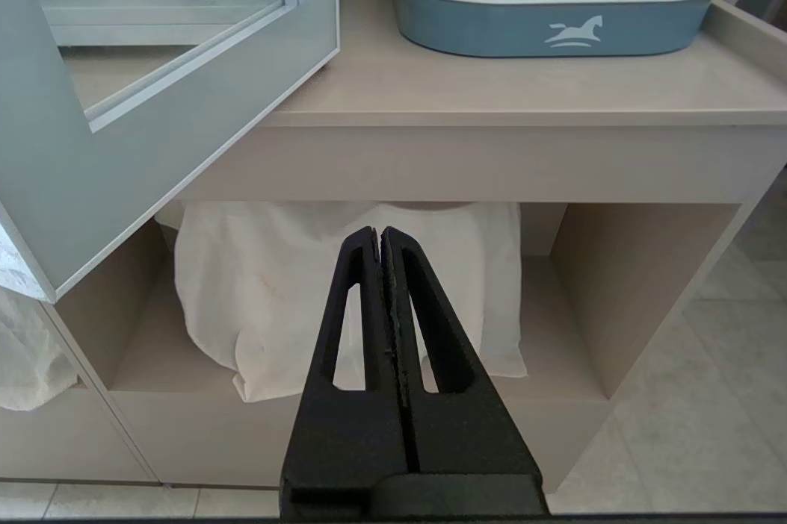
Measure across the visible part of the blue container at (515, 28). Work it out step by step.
Physical span ≈ 31.8 cm
Opposite edges: (400, 28), (699, 28)
Span in pixels = 699 − 400 = 299 px
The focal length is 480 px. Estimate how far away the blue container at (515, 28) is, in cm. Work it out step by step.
Distance from the camera = focal length × physical span ÷ span in pixels = 480 × 31.8 ÷ 299 = 51.1 cm
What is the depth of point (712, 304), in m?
1.44
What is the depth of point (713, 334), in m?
1.37
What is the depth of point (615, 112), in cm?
42.7
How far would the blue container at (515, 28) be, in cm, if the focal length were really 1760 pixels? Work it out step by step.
Distance from the camera = focal length × physical span ÷ span in pixels = 1760 × 31.8 ÷ 299 = 187.2 cm
